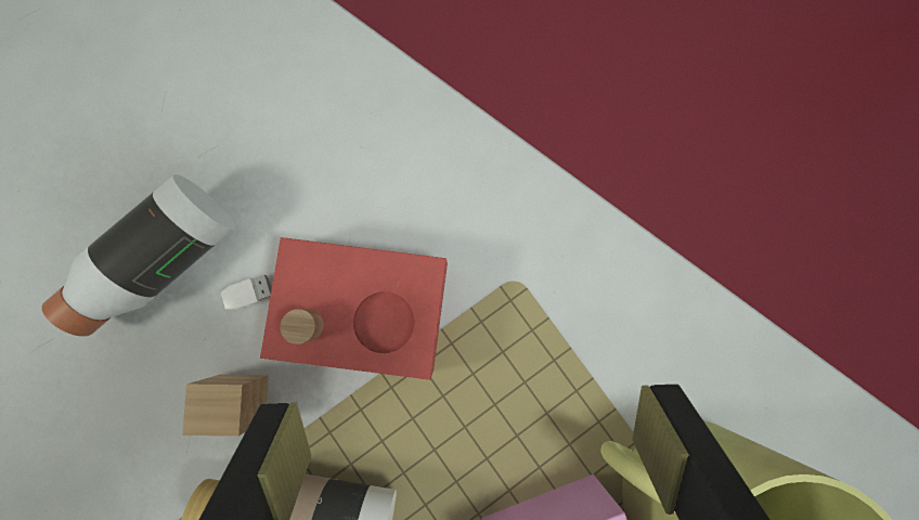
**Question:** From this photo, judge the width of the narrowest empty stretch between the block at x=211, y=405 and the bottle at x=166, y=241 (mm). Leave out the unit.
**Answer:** 58

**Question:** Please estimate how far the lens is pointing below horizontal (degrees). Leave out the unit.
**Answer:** 84

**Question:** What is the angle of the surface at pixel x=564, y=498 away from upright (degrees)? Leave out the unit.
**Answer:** 0

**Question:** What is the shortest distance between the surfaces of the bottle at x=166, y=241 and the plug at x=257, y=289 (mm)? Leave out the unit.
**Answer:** 23

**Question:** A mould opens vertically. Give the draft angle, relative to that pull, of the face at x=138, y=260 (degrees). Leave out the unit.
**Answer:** 59

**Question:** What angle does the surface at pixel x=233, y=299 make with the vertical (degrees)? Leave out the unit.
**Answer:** 87

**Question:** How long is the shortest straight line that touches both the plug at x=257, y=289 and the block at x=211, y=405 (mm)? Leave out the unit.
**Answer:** 41

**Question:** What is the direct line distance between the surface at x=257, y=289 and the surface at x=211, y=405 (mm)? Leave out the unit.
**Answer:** 72

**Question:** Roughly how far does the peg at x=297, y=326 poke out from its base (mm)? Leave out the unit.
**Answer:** 15

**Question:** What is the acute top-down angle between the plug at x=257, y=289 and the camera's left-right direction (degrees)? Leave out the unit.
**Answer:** 20

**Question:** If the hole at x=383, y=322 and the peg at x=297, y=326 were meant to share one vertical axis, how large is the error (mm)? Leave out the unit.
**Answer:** 44

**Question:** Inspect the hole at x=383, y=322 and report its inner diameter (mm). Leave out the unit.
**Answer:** 35

